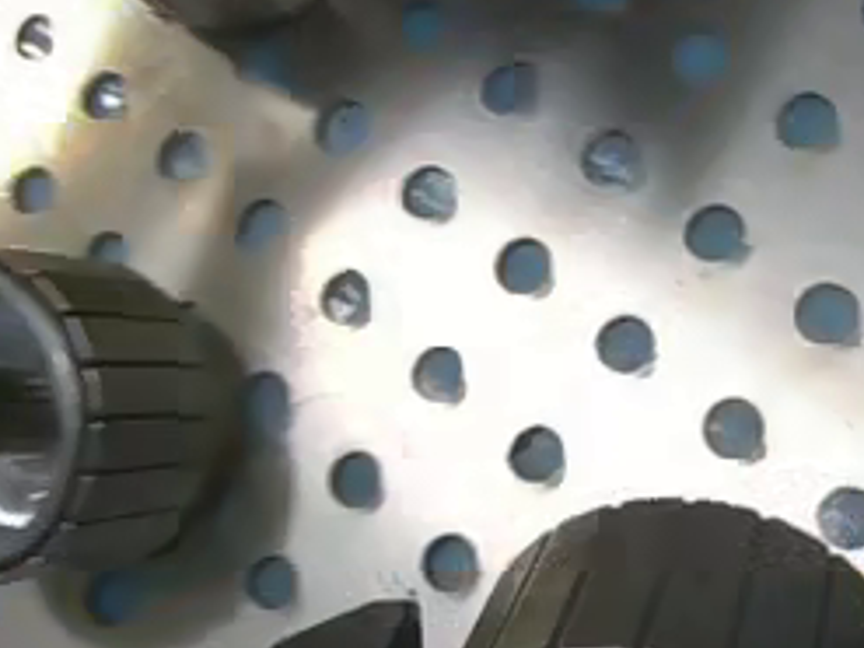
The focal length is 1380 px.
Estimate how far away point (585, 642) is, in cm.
9.4
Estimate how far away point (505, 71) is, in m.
0.15
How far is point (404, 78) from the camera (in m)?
0.15
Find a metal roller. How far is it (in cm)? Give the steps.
Pixel: (36, 408)
Opposite edges: (40, 253), (40, 562)
Apparent span = 562 − 253 = 309 px
True span ≈ 3.1 cm
Depth = focal length × true span ÷ apparent span = 1380 × 3.1 ÷ 309 = 13.8 cm
